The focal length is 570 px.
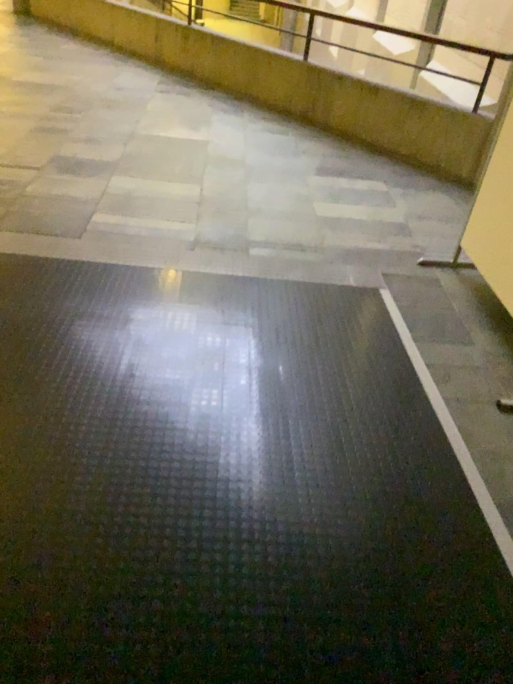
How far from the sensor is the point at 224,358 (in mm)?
2273

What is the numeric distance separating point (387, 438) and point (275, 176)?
9.01ft

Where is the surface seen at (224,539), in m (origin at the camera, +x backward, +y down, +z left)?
(-1.54, 0.55, 0.08)

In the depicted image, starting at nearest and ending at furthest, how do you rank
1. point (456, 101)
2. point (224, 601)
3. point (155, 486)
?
point (224, 601) → point (155, 486) → point (456, 101)

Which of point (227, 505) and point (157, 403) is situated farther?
point (157, 403)

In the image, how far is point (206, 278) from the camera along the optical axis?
9.42ft

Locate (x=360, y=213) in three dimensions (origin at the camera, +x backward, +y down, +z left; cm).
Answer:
(-386, -82, -71)

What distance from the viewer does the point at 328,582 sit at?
146cm

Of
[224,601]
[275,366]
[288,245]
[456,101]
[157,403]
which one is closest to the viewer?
[224,601]

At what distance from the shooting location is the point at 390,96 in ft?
15.8

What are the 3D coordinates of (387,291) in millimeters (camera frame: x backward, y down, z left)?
(-2984, -227, -689)

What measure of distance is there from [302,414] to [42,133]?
3.51 m

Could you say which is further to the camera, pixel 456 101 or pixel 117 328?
pixel 456 101

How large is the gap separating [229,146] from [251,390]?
3.13 metres

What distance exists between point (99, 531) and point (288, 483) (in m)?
0.57

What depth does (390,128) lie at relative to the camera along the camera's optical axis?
192 inches

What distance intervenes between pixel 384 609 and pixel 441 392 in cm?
111

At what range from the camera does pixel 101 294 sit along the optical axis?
260cm

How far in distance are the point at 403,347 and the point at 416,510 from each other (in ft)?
3.05

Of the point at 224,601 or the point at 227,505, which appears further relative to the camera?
the point at 227,505

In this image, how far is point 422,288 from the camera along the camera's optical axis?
3.08 m

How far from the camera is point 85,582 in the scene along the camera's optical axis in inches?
54.3

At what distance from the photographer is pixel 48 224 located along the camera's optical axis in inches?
125
